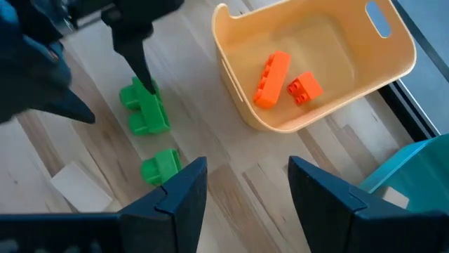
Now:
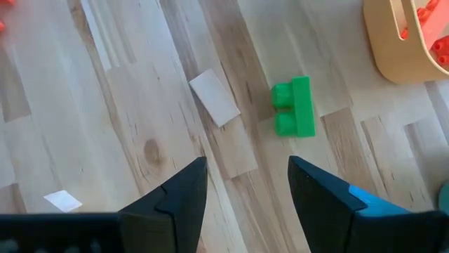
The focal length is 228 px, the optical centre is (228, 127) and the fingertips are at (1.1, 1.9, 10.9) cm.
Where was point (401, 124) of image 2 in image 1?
[280, 166]
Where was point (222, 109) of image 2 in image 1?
[92, 201]
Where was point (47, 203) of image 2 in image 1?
out of view
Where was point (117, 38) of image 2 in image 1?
out of view
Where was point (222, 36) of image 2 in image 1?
[84, 123]
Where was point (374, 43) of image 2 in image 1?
[234, 99]
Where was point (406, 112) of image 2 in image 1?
[282, 153]
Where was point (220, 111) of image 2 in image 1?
[89, 202]
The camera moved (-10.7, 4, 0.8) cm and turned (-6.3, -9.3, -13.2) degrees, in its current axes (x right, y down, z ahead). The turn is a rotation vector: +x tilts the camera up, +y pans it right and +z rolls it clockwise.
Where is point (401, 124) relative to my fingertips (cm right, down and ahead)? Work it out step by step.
Match in image 1: (280, 166)
Lens distortion: small
With the camera's turn undone = (280, 166) rotated by (6.3, 9.3, 13.2) degrees = (311, 157)
Shift in x = 311 − 401 = -90 px
Pixels from centre = 311 − 228 = 83 px
Depth = (focal length × move right − pixels from centre × move ahead) / shift = (228 × (-10.7) − 83 × 0.8) / (-90) = (-2439.6 − 66.4) / (-90) = -2506 / (-90) = 27.8 cm
Right of the camera ≈ 21.4 cm
Down from the camera ≈ -0.3 cm
Offset = (right, down, depth) − fingertips = (21.4, -0.3, 27.8) − (1.1, 1.9, 10.9) = (20.3, -2.2, 16.9) cm
Between the fingers? no
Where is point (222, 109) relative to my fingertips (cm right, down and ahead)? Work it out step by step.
Match in image 1: (92, 201)
Lens distortion: small
With the camera's turn undone = (92, 201) rotated by (6.3, 9.3, 13.2) degrees = (131, 144)
Shift in x = 131 − 222 = -91 px
Pixels from centre = 131 − 228 = -97 px
Depth = (focal length × move right − pixels from centre × move ahead) / shift = (228 × (-10.7) − (-97) × 0.8) / (-91) = (-2439.6 − (-77.6)) / (-91) = -2362 / (-91) = 26.0 cm
Right of the camera = (x − centre x) × depth / focal length = (222 − 228) × 26.0 / 228 = -0.7 cm
Down from the camera = (y − centre y) × depth / focal length = (109 − 127) × 26.0 / 228 = -2.1 cm
Offset = (right, down, depth) − fingertips = (-0.7, -2.1, 26.0) − (1.1, 1.9, 10.9) = (-1.8, -4.0, 15.1) cm
Between the fingers? no
